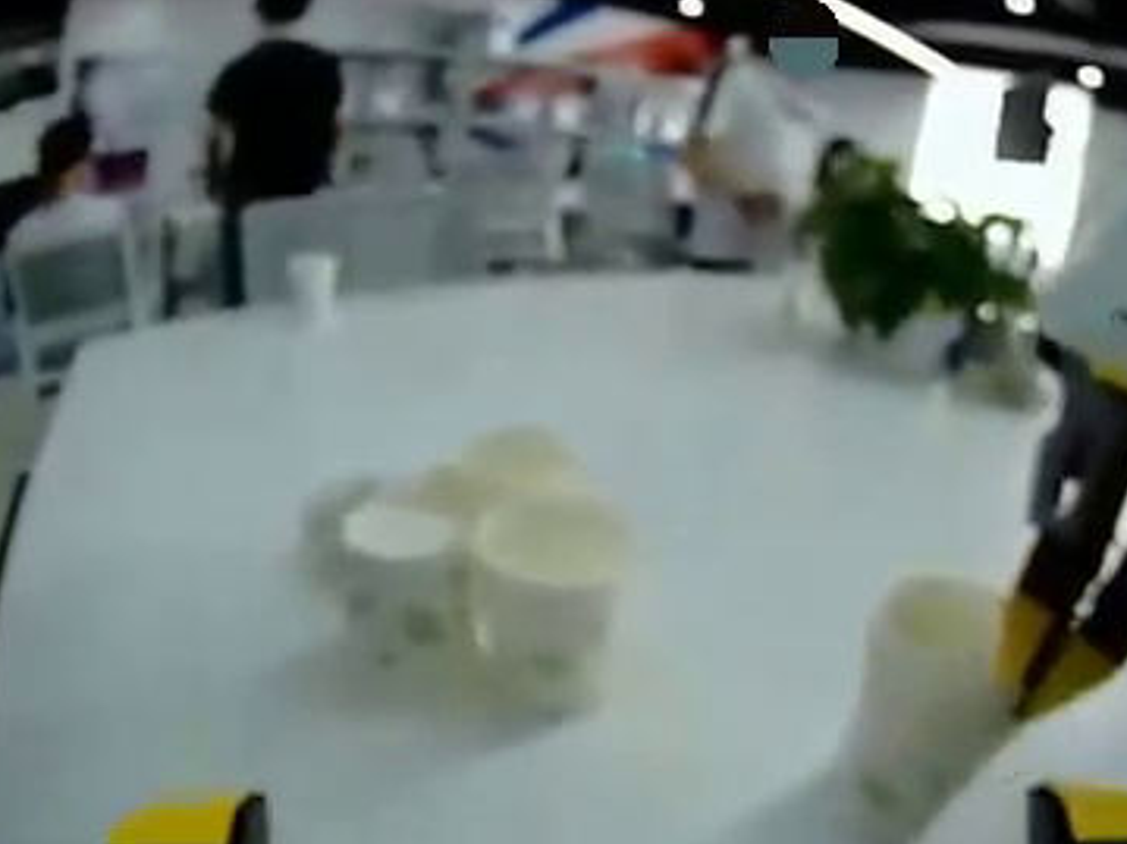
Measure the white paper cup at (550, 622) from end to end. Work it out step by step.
Real size ≈ 9.8 cm
Edge pixels: (550, 497), (550, 707)
Size in the image = 707 − 497 = 210 px
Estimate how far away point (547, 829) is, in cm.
25.0
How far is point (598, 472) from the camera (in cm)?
52.7
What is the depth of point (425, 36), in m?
3.90
